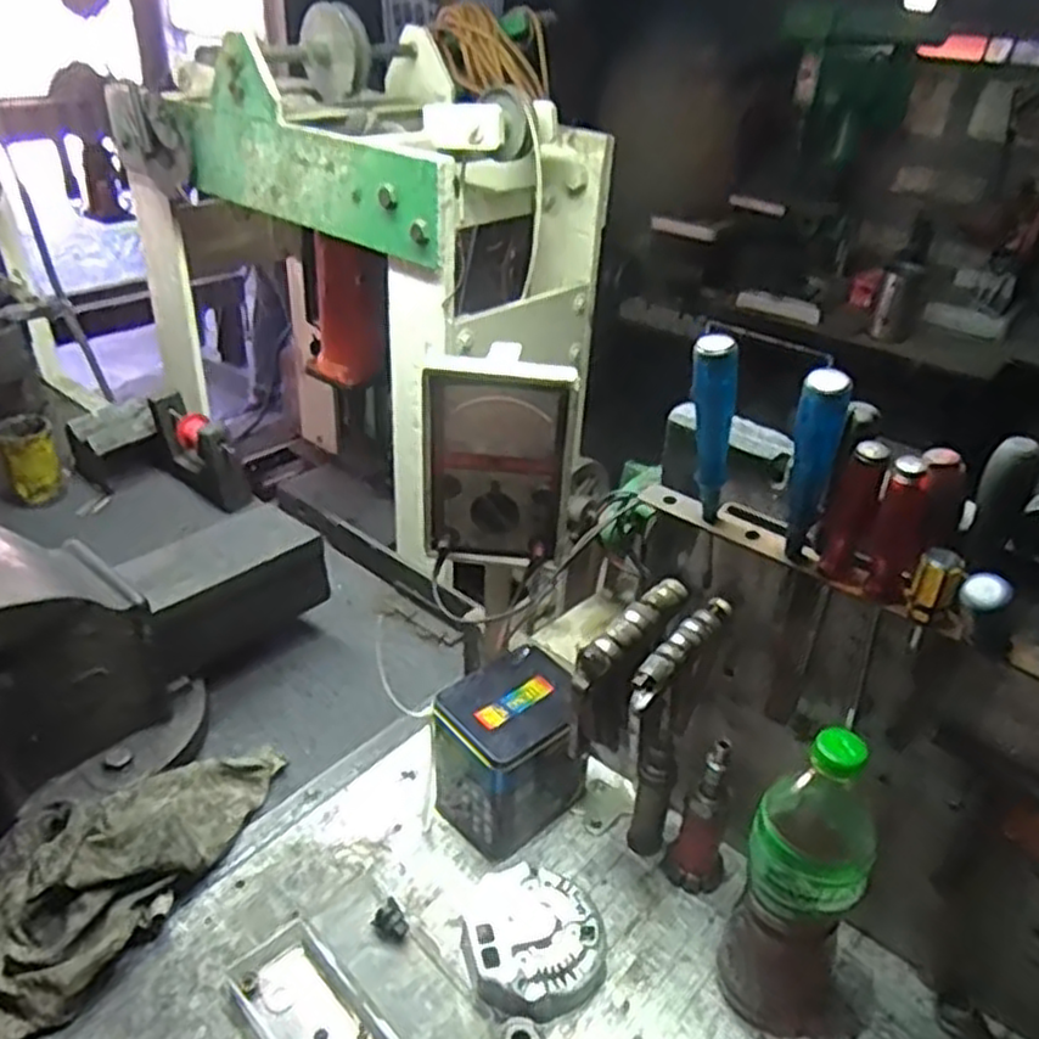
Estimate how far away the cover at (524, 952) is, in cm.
68.2
